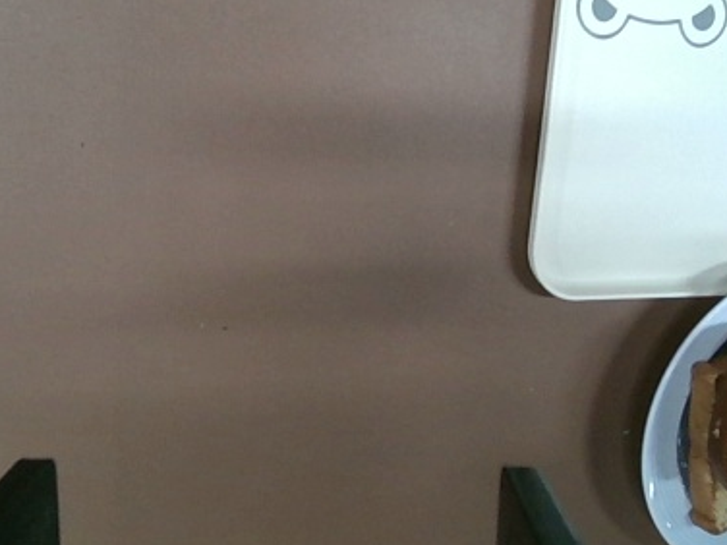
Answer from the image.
plate (x, y)	<668, 474>
